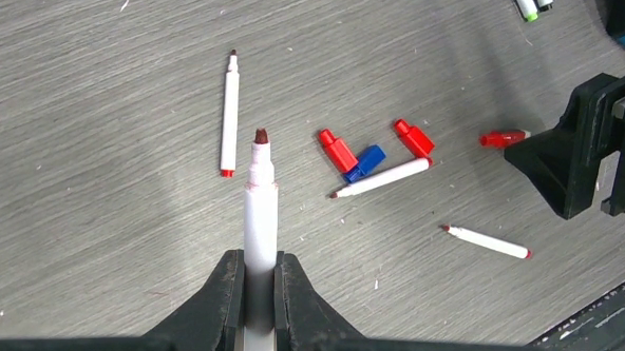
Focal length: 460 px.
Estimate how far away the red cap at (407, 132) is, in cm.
34.3
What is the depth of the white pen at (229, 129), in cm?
31.9
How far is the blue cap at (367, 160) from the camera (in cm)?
34.0
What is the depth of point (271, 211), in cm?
12.0
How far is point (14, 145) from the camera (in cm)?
28.2
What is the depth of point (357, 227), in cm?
34.5
